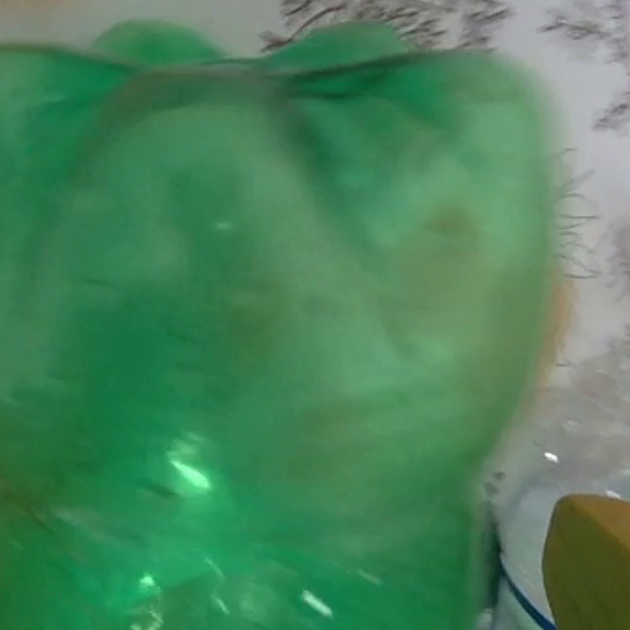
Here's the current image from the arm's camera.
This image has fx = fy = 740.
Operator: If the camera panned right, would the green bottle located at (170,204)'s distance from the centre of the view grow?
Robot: Yes.
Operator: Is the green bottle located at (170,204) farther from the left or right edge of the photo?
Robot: Right.
